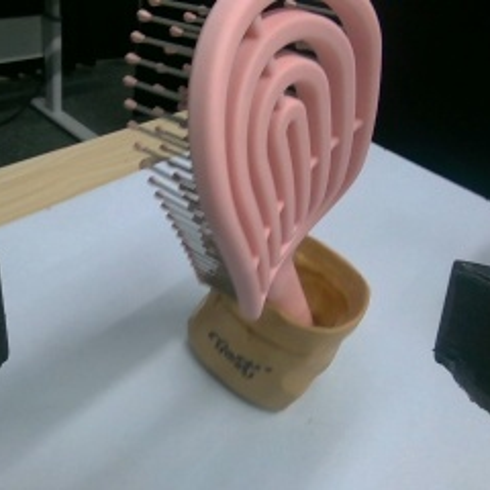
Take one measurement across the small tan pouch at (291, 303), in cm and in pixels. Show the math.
True size ≈ 9.7 cm
Opposite edges: (221, 381), (336, 254)
Size in the image = √((336 − 221)² + (381 − 254)²) = 171 px
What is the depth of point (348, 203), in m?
0.444
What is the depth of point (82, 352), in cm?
26.4
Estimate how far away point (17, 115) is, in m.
1.799
